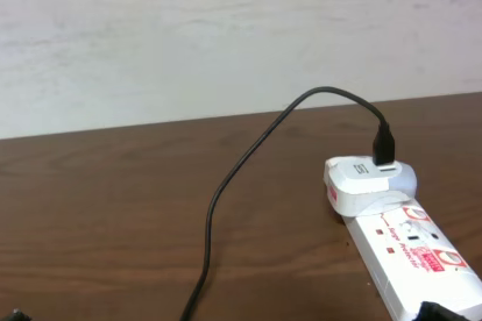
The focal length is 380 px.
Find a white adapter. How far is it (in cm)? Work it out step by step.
Pixel: (370, 190)
Edges: (327, 186), (416, 186)
Size in the image = 416 - 327 = 89 px
Physical size: about 7.2 cm
Distance = focal length * physical size / size in the image = 380 * 7.2 / 89 = 30.7 cm
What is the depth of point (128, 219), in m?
0.401
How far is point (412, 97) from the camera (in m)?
0.584
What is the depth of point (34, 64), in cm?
55.0
